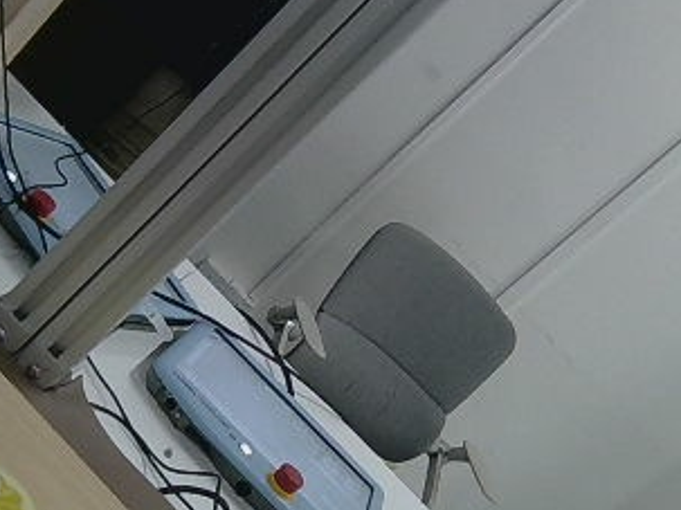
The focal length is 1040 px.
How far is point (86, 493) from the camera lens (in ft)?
1.903

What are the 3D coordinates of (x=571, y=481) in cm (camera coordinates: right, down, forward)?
(58.0, 57.3, 264.6)

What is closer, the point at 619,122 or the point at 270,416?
the point at 270,416

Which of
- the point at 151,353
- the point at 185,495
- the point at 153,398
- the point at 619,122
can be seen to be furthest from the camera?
the point at 619,122

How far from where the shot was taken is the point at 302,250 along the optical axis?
259.7 centimetres

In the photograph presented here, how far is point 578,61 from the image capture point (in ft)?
7.981

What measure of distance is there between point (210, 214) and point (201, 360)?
489mm

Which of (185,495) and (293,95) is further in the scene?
(185,495)

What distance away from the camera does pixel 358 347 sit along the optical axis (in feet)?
7.139

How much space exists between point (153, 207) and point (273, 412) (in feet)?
1.814

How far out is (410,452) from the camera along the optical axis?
2236 mm

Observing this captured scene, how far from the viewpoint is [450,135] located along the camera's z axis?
2500mm

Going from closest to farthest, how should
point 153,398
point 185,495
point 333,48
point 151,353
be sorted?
point 333,48
point 185,495
point 153,398
point 151,353

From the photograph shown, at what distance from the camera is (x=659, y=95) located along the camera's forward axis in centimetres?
242.6

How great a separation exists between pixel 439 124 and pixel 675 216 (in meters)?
0.582

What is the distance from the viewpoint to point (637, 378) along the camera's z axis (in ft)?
8.437

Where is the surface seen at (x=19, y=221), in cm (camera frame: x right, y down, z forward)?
(-31.0, -3.3, 98.6)

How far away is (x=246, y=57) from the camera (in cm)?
59.7

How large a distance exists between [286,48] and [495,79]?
192.8 centimetres

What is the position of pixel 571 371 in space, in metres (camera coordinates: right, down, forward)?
(0.564, 0.288, 2.587)

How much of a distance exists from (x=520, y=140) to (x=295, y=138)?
1.944 meters

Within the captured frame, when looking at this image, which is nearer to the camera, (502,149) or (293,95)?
(293,95)

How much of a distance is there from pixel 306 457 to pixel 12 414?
56.8cm
